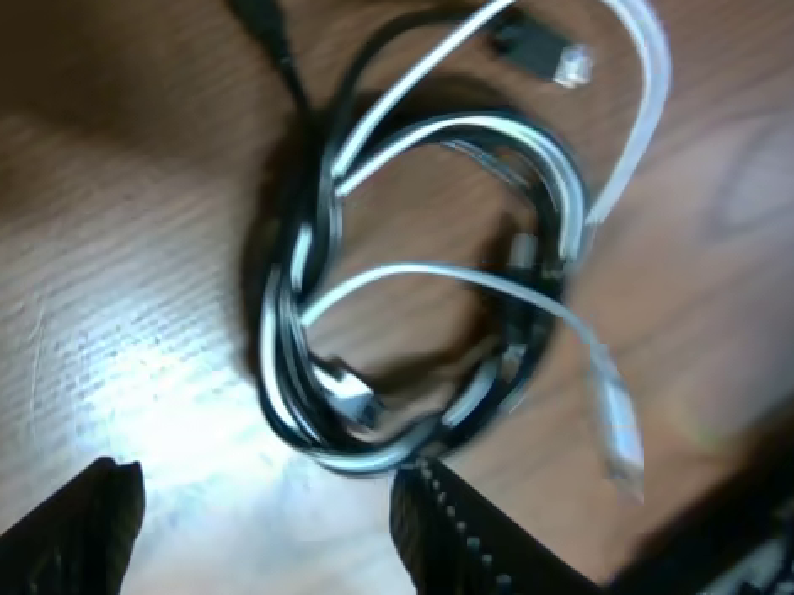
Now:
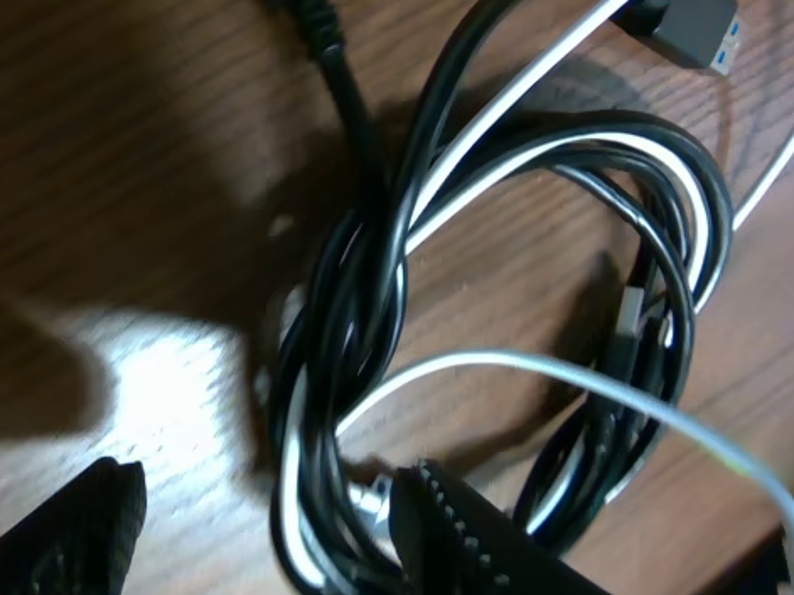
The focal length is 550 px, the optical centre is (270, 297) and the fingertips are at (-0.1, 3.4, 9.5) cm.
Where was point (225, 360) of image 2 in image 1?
[226, 269]
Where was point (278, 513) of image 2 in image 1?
[261, 374]
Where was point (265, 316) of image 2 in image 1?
[253, 241]
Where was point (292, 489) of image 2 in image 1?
[269, 352]
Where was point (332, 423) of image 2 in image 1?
[298, 311]
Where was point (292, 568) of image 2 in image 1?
[273, 415]
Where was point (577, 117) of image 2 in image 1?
[458, 111]
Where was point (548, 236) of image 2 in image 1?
[457, 199]
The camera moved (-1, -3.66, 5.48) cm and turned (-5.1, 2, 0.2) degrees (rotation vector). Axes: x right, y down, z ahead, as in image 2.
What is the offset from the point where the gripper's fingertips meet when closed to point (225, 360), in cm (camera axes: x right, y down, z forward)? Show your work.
Match in image 1: (226, 269)
Lens distortion: small
Corrected for the turn = (226, 269) rotated by (5.1, -2, -0.2) degrees = (206, 220)
Parallax in y = 220 - 360 = -140 px
Pixels from centre = 220 - 297 = -77 px
Depth = (focal length * move down - pixels from centre * move ahead) / parallax = (550 * (-3.66) - (-77) * 5.48) / (-140) = (-2013 - (-421.96)) / (-140) = -1591.04 / (-140) = 11.4 cm
Right of the camera = (x - centre x) * depth / focal length = (225 - 270) * 11.4 / 550 = -0.9 cm
Down from the camera = (y - centre y) * depth / focal length = (360 - 297) * 11.4 / 550 = 1.3 cm
From the fingertips = (right, down, depth) - fingertips = (-0.9, 1.3, 11.4) - (-0.1, 3.4, 9.5) = (-0.8, -2.1, 1.9) cm
Between the fingers? no
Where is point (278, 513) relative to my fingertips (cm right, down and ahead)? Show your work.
Match in image 1: (261, 374)
Lens distortion: small
Corrected for the turn = (261, 374) rotated by (5.1, -2, -0.2) degrees = (242, 325)
Parallax in y = 325 - 513 = -188 px
Pixels from centre = 325 - 297 = 28 px
Depth = (focal length * move down - pixels from centre * move ahead) / parallax = (550 * (-3.66) - 28 * 5.48) / (-188) = (-2013 - 153.44) / (-188) = -2166.44 / (-188) = 11.5 cm
Right of the camera = (x - centre x) * depth / focal length = (278 - 270) * 11.5 / 550 = 0.2 cm
Down from the camera = (y - centre y) * depth / focal length = (513 - 297) * 11.5 / 550 = 4.5 cm
From the fingertips = (right, down, depth) - fingertips = (0.2, 4.5, 11.5) - (-0.1, 3.4, 9.5) = (0.3, 1.1, 2.0) cm
Between the fingers? no
